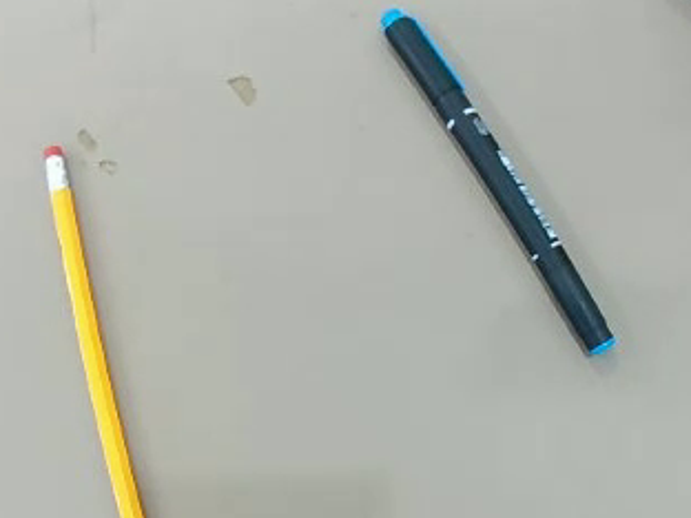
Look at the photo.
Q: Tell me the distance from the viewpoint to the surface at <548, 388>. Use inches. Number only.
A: 9.6
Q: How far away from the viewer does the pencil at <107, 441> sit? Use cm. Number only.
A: 24.3
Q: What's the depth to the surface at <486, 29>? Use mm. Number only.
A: 273
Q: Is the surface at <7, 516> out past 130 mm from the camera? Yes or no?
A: Yes
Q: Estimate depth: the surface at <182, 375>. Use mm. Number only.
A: 252
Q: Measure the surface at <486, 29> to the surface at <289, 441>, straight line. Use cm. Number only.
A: 15.6
